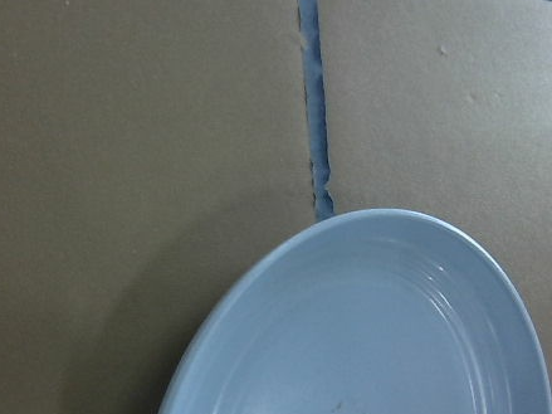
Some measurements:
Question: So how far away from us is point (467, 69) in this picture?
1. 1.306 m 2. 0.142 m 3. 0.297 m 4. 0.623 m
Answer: 3. 0.297 m

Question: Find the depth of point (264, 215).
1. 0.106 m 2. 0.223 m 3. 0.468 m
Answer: 2. 0.223 m

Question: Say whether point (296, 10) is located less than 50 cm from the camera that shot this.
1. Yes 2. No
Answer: 1. Yes

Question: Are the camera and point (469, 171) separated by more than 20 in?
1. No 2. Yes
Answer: 1. No

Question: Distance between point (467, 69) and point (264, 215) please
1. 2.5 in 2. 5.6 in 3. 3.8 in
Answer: 2. 5.6 in

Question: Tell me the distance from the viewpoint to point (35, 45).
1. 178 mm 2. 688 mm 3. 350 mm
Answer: 1. 178 mm

